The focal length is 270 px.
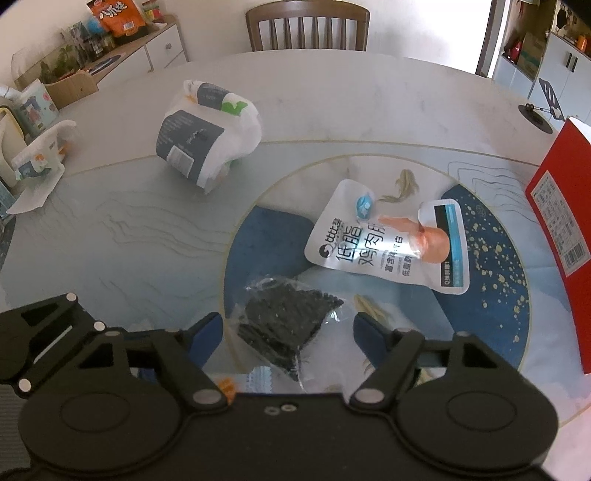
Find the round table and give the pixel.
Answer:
(332,96)

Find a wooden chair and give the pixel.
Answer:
(308, 10)

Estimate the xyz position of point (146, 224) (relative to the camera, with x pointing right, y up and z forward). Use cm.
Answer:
(-12.6, 2.5, 21.9)

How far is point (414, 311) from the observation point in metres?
0.167

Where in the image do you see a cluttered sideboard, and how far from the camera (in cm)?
[122,55], 51.2 cm

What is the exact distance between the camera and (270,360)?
5.72 inches

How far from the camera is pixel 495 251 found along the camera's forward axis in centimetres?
18.4

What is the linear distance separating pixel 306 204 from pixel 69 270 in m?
0.230

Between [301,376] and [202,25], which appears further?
[202,25]

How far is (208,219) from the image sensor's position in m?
0.216

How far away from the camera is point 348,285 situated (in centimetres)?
18.0

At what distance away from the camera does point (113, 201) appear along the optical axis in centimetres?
23.9

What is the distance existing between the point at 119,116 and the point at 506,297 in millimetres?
538

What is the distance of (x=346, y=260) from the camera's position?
0.596 feet

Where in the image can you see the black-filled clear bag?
(286, 318)

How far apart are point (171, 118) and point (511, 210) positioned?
0.341 metres

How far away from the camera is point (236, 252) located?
198mm

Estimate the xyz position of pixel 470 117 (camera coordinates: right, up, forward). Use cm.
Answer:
(24.6, 18.6, 28.3)

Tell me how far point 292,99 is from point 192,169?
0.597 ft

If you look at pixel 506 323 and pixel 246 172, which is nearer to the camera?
pixel 506 323
